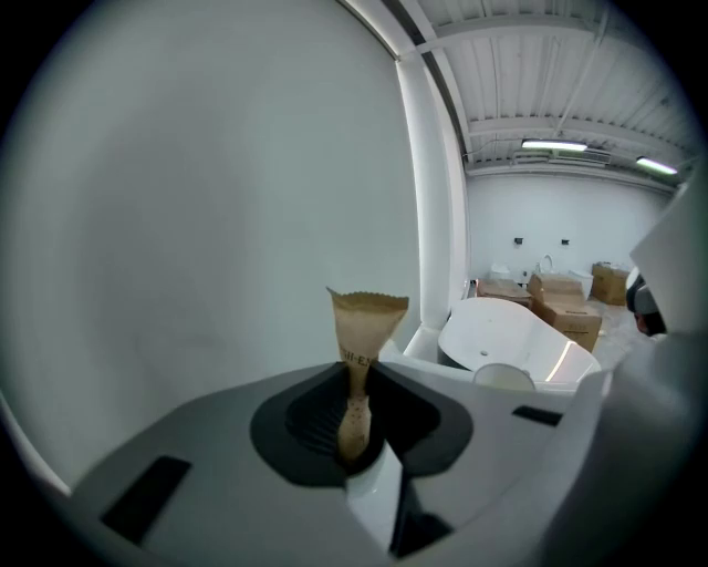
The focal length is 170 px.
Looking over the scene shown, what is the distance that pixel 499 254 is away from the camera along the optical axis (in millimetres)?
2819

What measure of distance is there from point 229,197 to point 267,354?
269 mm

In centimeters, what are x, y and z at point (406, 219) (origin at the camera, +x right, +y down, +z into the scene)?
(25.3, -30.8, 76.7)

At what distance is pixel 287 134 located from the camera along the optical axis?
251 mm

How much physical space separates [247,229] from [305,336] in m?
0.234

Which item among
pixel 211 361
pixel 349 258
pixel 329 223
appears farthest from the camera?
pixel 349 258

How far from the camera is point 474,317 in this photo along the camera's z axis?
116.0cm

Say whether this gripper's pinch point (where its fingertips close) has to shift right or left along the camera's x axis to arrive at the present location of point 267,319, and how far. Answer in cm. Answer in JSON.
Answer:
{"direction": "left", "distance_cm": 16.0}

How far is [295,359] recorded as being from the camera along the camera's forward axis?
319 millimetres

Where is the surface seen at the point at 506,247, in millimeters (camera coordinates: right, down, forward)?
(3126, -732, 2712)

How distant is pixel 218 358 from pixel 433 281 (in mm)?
1069

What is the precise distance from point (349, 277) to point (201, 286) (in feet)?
1.064

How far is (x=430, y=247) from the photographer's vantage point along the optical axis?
0.954m

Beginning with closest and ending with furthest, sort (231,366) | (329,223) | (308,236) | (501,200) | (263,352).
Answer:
(231,366)
(263,352)
(308,236)
(329,223)
(501,200)

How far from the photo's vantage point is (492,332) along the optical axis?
1.091m

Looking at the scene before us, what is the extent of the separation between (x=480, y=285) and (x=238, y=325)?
204.2 centimetres

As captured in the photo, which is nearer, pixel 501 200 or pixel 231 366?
pixel 231 366

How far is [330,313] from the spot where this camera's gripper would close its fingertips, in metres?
0.290

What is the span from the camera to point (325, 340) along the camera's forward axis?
1.261ft

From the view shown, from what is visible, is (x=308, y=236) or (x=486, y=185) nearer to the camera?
(x=308, y=236)

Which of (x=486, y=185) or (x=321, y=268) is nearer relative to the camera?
(x=321, y=268)

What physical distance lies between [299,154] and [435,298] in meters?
1.031

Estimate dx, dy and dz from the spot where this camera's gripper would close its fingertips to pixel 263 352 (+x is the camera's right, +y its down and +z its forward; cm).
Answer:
(-16.9, 7.1, 15.3)

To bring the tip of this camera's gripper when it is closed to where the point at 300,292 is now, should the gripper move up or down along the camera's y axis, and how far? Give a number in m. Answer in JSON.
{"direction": "up", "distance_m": 0.033}

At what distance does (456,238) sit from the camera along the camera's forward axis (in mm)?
1627

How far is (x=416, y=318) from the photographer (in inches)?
39.58

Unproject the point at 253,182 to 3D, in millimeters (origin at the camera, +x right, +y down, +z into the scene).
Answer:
(-165, -165, 225)
